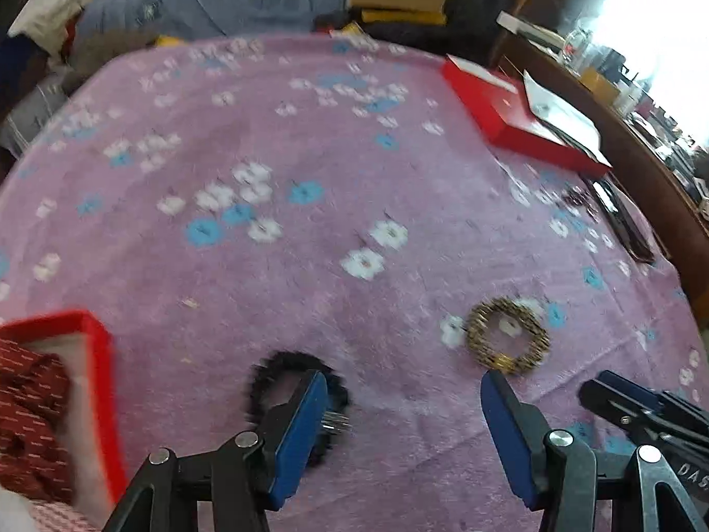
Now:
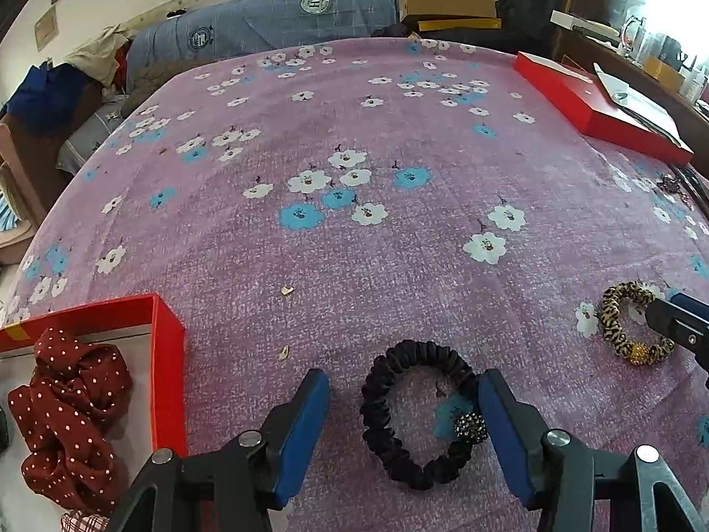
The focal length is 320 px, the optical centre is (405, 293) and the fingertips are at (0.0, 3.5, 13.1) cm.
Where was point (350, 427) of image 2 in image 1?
[235, 423]
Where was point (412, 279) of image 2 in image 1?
[294, 294]
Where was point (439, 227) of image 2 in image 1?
[323, 243]
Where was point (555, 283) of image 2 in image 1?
[424, 298]
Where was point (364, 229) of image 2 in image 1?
[257, 245]
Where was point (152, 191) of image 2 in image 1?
[80, 197]
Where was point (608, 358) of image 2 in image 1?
[471, 366]
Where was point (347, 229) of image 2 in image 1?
[243, 246]
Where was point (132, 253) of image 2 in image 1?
[63, 260]
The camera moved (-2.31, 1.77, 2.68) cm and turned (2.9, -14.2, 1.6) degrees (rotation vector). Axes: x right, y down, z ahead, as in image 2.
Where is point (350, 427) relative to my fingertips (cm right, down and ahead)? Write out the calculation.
Same point in image 1: (235, 423)
Lens distortion: too large to triangulate
Depth: about 11.7 cm
Right of the camera: about -2.2 cm
Down from the camera: about 5.3 cm
Offset = (right, down, depth) - fingertips = (-2.2, 5.3, 11.7) - (0.0, 3.5, 13.1) = (-2.2, 1.8, -1.4) cm
Would the fingertips close on that exact spot? maybe
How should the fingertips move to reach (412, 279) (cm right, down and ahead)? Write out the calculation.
Same point in image 1: (294, 294)
Lens distortion: too large to triangulate
Depth: about 15.9 cm
Right of the camera = (x - centre x) * depth / focal length = (412 - 405) * 15.9 / 320 = 0.3 cm
Down from the camera = (y - centre y) * depth / focal length = (279 - 293) * 15.9 / 320 = -0.7 cm
Offset = (right, down, depth) - fingertips = (0.3, -0.7, 15.9) - (0.0, 3.5, 13.1) = (0.3, -4.2, 2.8) cm
Would the fingertips close on that exact spot? no
